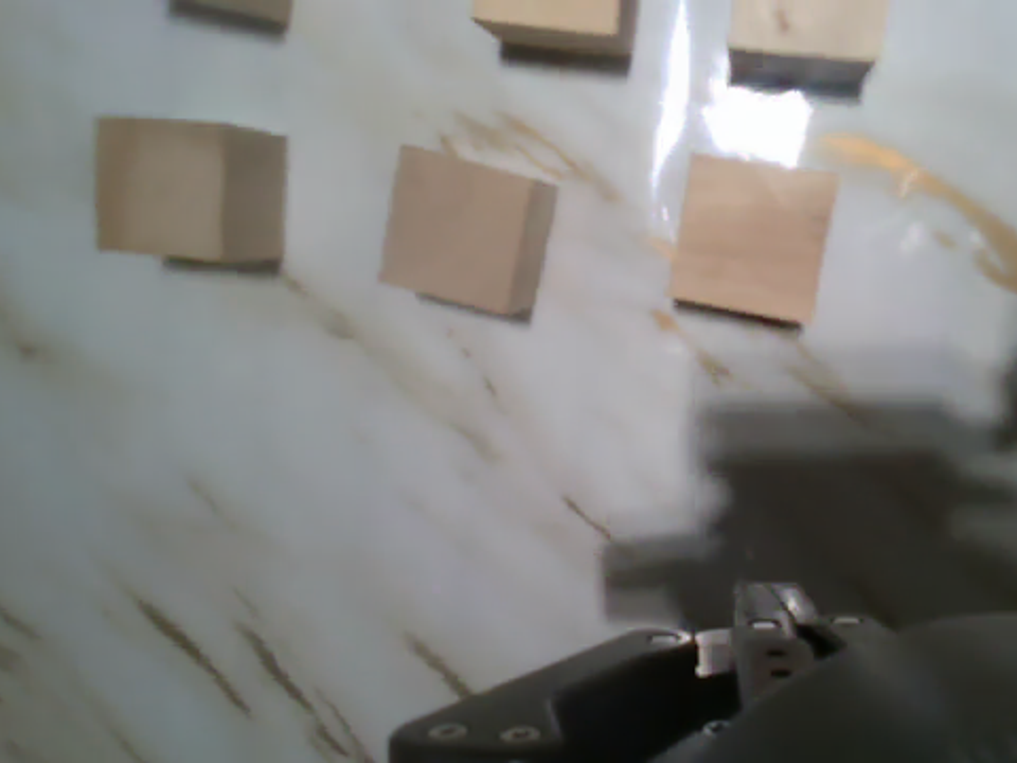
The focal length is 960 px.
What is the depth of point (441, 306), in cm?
38.8
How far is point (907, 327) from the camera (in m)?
0.364
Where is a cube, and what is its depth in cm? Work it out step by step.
Location: (191, 176)
Edge pixels: (186, 260), (193, 124)
Size in the image = √((193 − 186)² + (260 − 124)²) = 136 px
Actual size ≈ 4.7 cm
Depth = focal length × actual size ÷ size in the image = 960 × 4.7 ÷ 136 = 33.2 cm
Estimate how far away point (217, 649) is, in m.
0.422
